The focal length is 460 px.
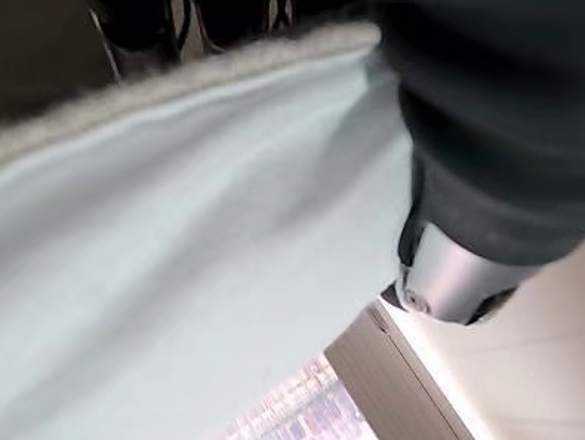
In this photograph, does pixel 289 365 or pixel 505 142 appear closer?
pixel 505 142

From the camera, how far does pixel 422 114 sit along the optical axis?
3.72 inches

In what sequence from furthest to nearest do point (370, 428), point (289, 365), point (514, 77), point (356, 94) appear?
point (370, 428) > point (289, 365) > point (356, 94) > point (514, 77)

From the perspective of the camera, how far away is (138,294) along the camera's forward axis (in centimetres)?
10.1

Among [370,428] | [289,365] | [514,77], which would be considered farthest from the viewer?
[370,428]

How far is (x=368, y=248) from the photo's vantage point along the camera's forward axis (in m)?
0.14

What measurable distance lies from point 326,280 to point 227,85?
6.9 cm

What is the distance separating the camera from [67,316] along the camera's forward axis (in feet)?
0.34

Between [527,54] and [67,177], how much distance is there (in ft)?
0.24

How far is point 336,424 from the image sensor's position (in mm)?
1436

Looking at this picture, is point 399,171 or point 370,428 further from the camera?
point 370,428

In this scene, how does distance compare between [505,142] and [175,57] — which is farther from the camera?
[175,57]

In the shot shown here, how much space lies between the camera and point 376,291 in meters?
0.16

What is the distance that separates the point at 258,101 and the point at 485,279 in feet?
0.25

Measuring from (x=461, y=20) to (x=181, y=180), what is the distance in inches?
2.12

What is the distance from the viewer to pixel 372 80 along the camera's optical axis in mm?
100

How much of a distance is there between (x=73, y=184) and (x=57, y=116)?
12 mm

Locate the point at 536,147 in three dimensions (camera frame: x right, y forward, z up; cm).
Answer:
(3.9, 7.9, 1.1)

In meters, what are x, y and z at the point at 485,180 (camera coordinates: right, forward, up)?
(0.037, 0.092, 0.007)

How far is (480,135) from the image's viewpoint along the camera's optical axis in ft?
0.28

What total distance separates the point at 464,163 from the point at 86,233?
0.07 metres

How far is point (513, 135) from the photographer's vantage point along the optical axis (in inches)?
3.10

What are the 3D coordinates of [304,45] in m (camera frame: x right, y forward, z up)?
(0.002, 0.089, 0.032)
